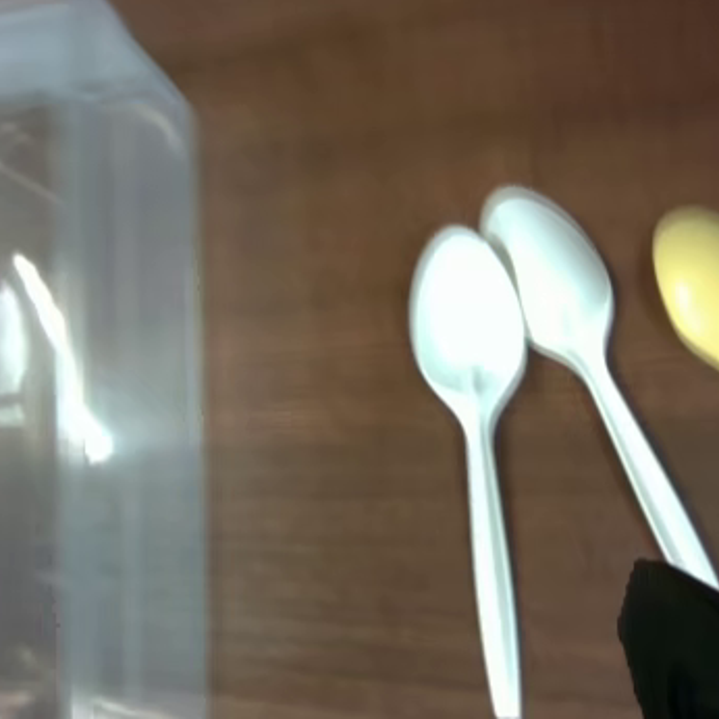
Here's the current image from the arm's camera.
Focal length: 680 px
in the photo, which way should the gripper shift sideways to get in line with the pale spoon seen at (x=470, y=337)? Right.
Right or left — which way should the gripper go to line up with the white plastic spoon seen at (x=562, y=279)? Right.
